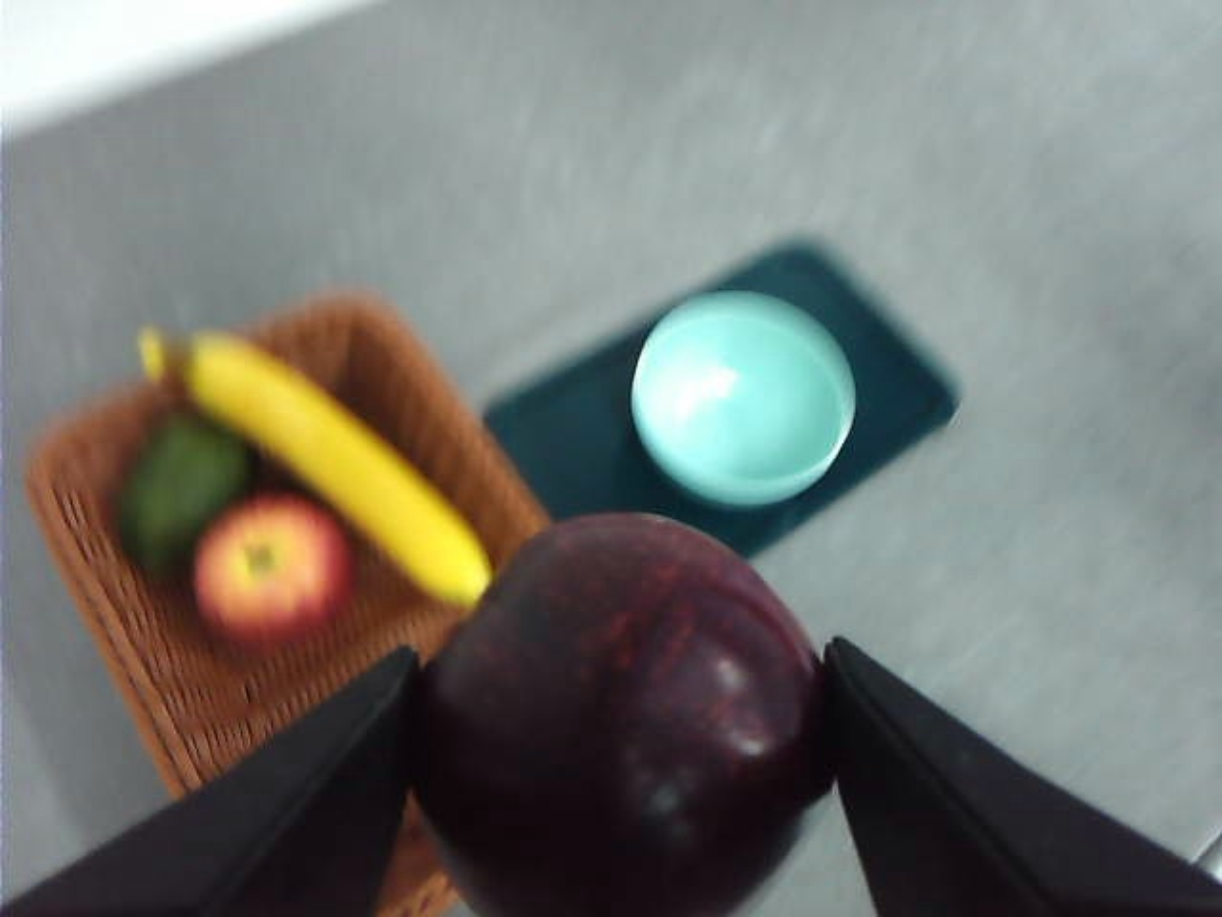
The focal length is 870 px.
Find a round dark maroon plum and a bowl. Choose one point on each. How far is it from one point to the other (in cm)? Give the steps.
Round dark maroon plum: pixel (625, 753), depth ≈ 10.0 cm
Bowl: pixel (745, 396), depth ≈ 52.8 cm
Difference across the image ≈ 10.3 cm
Depth difference = 52.8 − 10.0 = 42.8 cm
Distance = √(difference across the image² + depth difference²) = √(10.3² + 42.8²) = 44.0 cm
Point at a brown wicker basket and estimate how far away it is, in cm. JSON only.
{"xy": [205, 702], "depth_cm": 40.6}
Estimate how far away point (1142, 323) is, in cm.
59.2
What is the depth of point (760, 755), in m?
0.103
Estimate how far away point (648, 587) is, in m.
0.109
